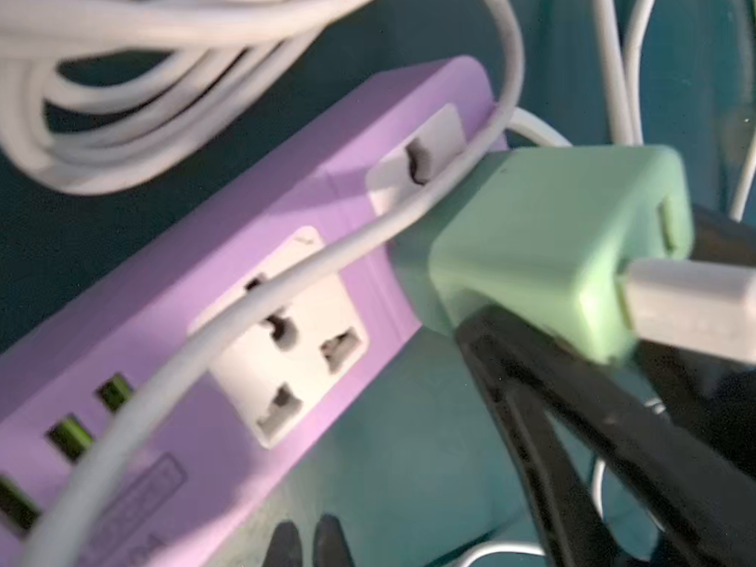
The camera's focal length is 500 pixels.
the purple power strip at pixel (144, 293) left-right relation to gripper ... left
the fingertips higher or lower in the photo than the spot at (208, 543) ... higher
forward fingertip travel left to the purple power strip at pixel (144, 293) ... 1.8 cm
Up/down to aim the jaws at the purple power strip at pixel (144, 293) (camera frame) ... up
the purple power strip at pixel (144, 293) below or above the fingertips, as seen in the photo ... above
